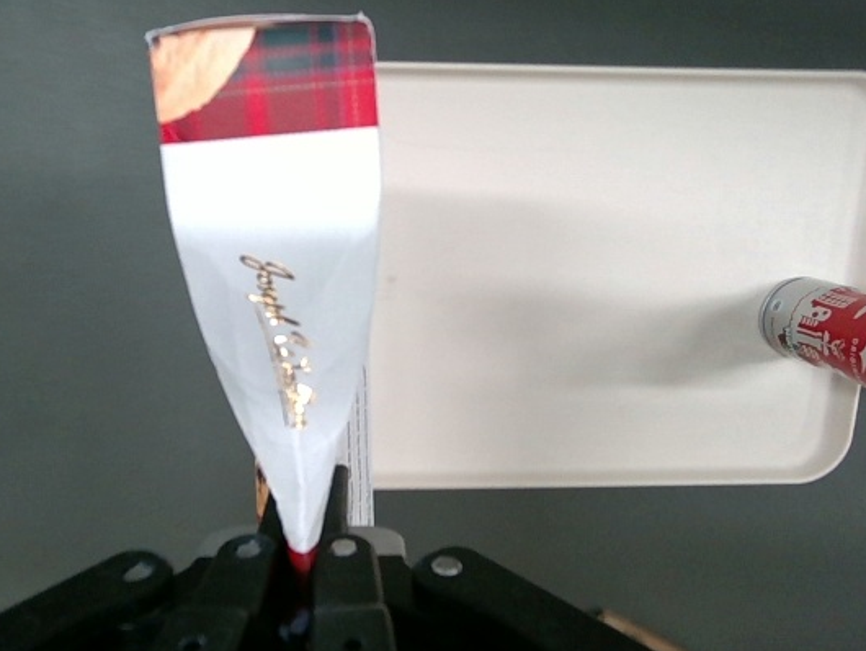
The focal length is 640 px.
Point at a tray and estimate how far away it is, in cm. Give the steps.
Location: (593, 228)
Opposite edges: (617, 484), (625, 69)
Apparent size = √((625 - 617)² + (484 - 69)²) = 415 px
Real size ≈ 27.1 cm
Distance from the camera = focal length · real size / apparent size = 640 · 27.1 / 415 = 41.8 cm
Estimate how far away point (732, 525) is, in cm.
44.1
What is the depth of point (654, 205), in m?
0.396
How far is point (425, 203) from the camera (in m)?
0.390
